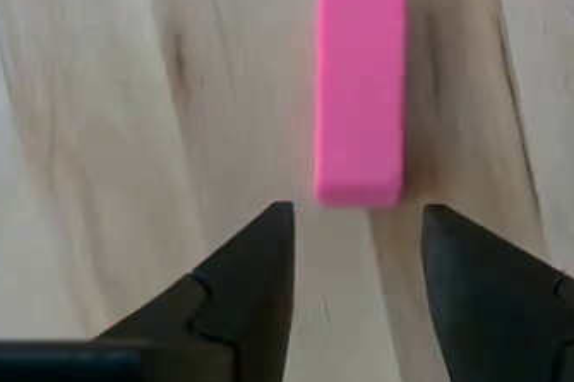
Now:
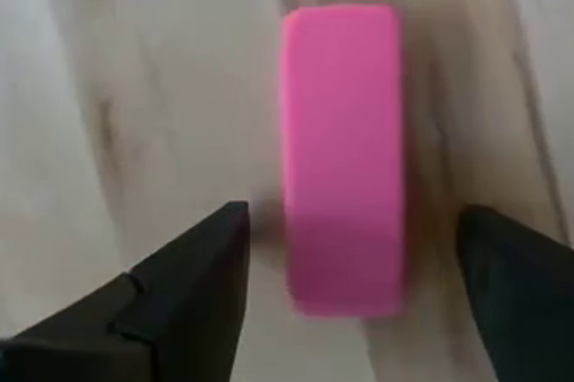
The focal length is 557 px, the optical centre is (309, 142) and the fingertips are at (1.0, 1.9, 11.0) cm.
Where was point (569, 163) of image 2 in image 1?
[532, 98]
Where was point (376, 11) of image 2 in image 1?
out of view
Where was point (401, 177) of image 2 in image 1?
[403, 99]
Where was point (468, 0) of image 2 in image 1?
out of view
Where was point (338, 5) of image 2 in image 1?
out of view
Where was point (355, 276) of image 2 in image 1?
[364, 166]
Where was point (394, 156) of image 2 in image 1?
[398, 88]
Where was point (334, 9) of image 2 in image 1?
out of view
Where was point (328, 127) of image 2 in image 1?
[350, 60]
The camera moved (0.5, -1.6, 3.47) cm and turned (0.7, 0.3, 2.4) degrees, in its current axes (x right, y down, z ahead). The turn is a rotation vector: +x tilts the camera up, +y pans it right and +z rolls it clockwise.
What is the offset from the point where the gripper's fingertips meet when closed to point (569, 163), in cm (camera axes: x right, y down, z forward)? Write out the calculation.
In image 1: (532, 98)
Lens distortion: small
Without the rotation = (532, 98) rotated by (-0.7, -0.3, -2.4) degrees = (527, 96)
Disparity in y = 96 - 163 = -67 px
Pixels from centre = 96 - 142 = -46 px
Depth = (focal length * move down - pixels from centre * move ahead) / disparity = (557 * (-1.6) - (-46) * 3.47) / (-67) = (-891.2 - (-159.62)) / (-67) = -731.58 / (-67) = 10.9 cm
Right of the camera = (x - centre x) * depth / focal length = (569 - 309) * 10.9 / 557 = 5.1 cm
Down from the camera = (y - centre y) * depth / focal length = (163 - 142) * 10.9 / 557 = 0.4 cm
Offset = (right, down, depth) - fingertips = (5.1, 0.4, 10.9) - (1.0, 1.9, 11.0) = (4.1, -1.5, -0.1) cm
If I closed now, would that point be between the fingertips? maybe
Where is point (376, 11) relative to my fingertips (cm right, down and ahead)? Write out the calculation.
In image 1: out of view, so can't triangulate
Depth: about 9.6 cm
Right of the camera = (x - centre x) * depth / focal length = (376 - 309) * 9.6 / 557 = 1.2 cm
Down from the camera = (y - centre y) * depth / focal length = (11 - 142) * 9.6 / 557 = -2.3 cm
Offset = (right, down, depth) - fingertips = (1.2, -2.3, 9.6) - (1.0, 1.9, 11.0) = (0.2, -4.2, -1.4) cm
If I closed now, would that point be between the fingertips? no
